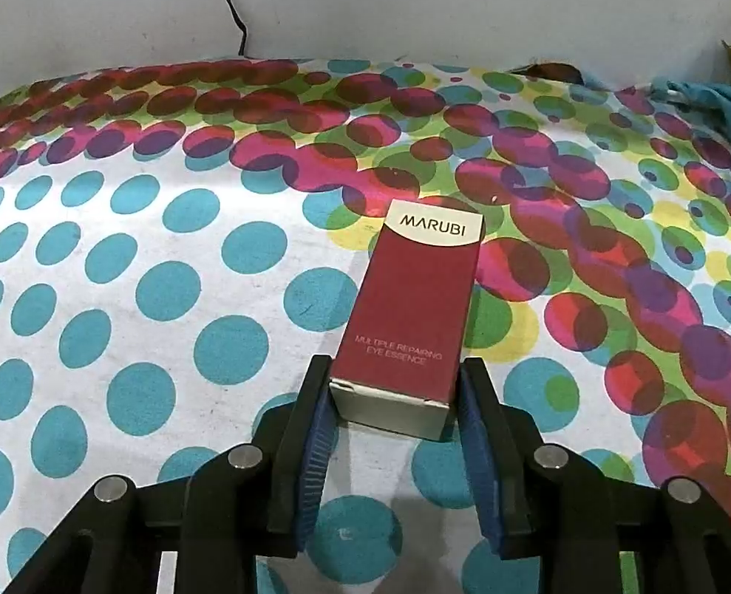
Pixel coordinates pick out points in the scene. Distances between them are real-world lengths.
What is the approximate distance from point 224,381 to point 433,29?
8.69 inches

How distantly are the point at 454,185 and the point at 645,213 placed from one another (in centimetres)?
8.9

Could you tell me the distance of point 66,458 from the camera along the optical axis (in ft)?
0.384

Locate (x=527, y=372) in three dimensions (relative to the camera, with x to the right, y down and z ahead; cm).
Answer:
(5.0, 2.4, 13.5)

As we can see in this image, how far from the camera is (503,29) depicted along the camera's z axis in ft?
0.733

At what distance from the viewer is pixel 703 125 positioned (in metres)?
0.219

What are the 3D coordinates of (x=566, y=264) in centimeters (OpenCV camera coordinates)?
(7.5, -1.1, 15.7)

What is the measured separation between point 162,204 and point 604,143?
21.4cm

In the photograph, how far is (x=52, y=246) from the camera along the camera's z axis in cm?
16.6

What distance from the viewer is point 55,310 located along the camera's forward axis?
0.484 ft

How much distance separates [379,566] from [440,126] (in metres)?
0.184

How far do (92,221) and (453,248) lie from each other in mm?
155

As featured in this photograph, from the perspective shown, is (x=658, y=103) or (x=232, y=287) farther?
(x=658, y=103)

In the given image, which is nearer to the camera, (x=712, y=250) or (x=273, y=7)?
(x=712, y=250)

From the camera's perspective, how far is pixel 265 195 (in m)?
0.179

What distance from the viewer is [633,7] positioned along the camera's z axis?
193mm

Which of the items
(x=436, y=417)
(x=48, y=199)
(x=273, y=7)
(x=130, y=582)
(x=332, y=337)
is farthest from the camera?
(x=273, y=7)

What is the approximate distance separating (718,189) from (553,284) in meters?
0.135

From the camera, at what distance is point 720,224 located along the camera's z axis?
0.556 ft

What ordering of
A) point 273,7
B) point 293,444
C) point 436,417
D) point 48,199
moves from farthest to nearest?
1. point 273,7
2. point 48,199
3. point 436,417
4. point 293,444

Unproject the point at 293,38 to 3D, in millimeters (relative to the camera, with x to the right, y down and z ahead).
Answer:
(-46, -155, 242)

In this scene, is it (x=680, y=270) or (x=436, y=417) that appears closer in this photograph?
(x=436, y=417)

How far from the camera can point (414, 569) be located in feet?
0.339
